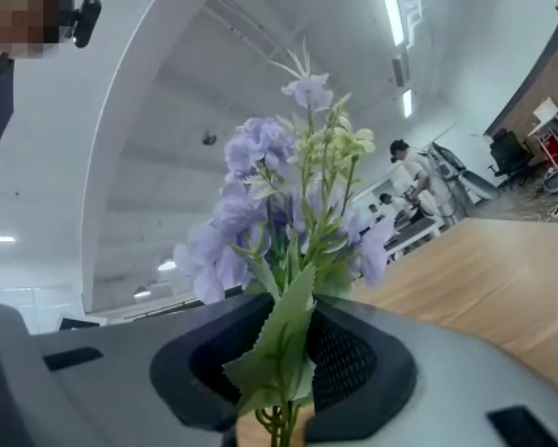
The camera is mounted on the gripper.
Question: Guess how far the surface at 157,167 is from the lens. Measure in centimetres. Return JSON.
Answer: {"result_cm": 315}

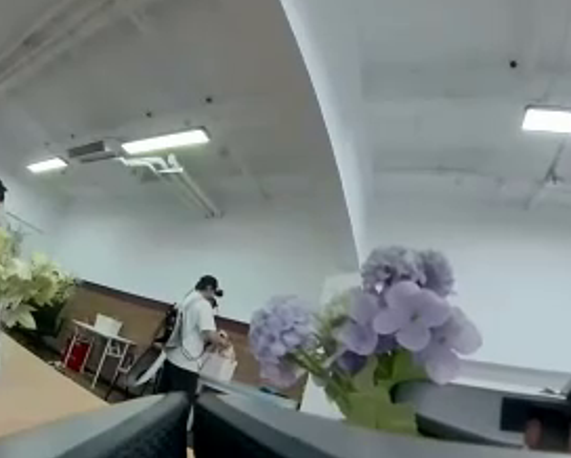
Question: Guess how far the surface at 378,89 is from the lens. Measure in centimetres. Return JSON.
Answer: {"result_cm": 276}

